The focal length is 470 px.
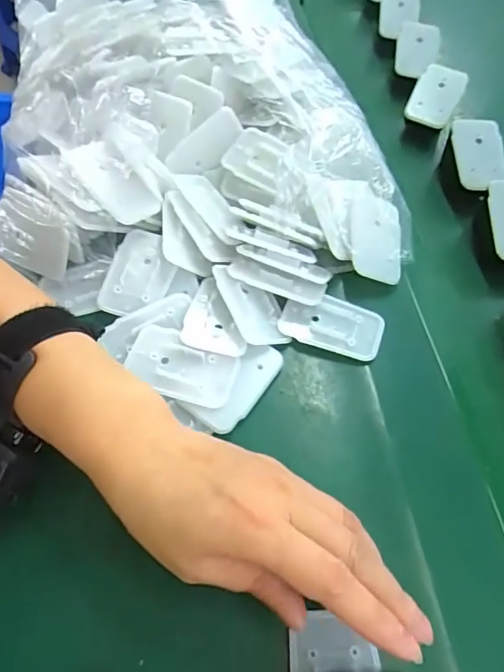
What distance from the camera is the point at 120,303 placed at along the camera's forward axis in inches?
12.85

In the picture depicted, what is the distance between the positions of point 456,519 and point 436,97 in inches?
17.89

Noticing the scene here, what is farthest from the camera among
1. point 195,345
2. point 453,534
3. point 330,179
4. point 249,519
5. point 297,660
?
point 453,534

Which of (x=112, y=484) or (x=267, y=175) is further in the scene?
(x=267, y=175)

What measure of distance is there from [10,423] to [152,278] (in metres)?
0.136

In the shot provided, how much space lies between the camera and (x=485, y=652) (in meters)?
0.486

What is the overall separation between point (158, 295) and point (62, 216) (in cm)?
8.3

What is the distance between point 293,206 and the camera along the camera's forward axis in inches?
12.96

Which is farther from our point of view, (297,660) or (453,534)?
(453,534)

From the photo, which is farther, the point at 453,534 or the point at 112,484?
the point at 453,534

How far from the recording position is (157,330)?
31.3 cm

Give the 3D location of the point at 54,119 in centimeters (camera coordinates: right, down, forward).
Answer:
(-14.8, -16.2, 35.3)

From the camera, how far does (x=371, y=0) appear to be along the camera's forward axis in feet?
1.748

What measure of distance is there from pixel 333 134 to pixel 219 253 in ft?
0.402

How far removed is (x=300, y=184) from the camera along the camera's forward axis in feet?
1.061

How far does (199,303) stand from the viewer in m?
0.326

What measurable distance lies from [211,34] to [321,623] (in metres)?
0.408

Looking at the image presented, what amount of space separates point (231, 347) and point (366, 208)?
144 mm

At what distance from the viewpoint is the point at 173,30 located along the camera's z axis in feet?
1.224

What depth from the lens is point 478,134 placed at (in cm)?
38.9

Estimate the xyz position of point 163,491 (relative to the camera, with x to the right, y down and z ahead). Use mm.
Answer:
(-38, 67, 203)

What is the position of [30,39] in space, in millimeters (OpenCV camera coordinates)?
(-197, -264, 420)

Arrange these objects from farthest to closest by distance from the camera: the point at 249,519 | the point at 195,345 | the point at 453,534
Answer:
the point at 453,534 > the point at 195,345 > the point at 249,519
